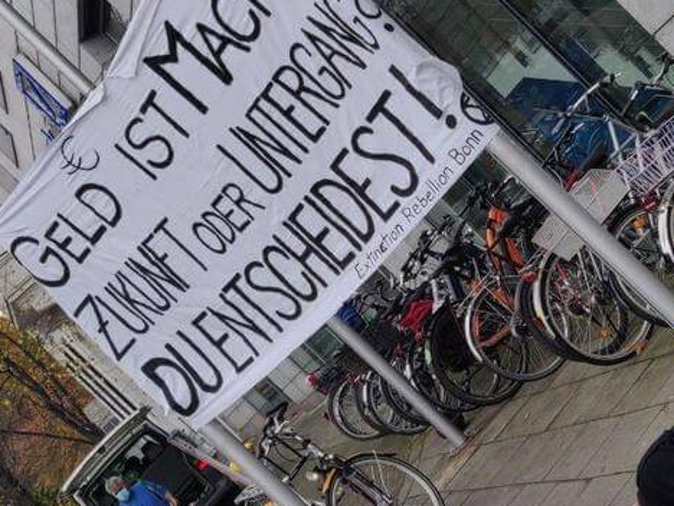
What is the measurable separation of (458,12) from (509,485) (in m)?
5.51

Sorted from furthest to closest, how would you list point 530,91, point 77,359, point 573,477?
point 77,359, point 530,91, point 573,477

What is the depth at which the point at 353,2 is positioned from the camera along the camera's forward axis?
519 cm

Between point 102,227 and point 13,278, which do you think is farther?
point 13,278

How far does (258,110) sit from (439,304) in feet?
15.2

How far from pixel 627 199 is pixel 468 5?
479 cm

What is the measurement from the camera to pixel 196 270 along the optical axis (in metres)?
5.88

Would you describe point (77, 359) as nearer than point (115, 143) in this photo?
No

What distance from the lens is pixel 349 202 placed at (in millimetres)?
5451

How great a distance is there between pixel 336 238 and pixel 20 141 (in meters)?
19.0

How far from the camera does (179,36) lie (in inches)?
213

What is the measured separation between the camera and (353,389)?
40.9 ft

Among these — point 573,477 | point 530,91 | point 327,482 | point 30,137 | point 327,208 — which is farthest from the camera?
point 30,137

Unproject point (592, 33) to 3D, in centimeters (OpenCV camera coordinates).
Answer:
(246, -211, 1040)

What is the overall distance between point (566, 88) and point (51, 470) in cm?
3318

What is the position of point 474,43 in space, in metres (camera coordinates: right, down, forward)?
(1.45, -2.19, 11.45)

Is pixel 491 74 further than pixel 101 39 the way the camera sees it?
No

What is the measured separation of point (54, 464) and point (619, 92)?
109 feet

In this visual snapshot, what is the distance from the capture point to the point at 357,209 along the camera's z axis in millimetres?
5443

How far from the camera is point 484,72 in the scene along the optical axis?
11.5 m

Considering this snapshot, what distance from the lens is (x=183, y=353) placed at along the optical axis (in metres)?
6.03

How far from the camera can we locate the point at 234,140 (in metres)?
5.51

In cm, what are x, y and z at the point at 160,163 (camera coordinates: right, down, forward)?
(-89, -45, 571)
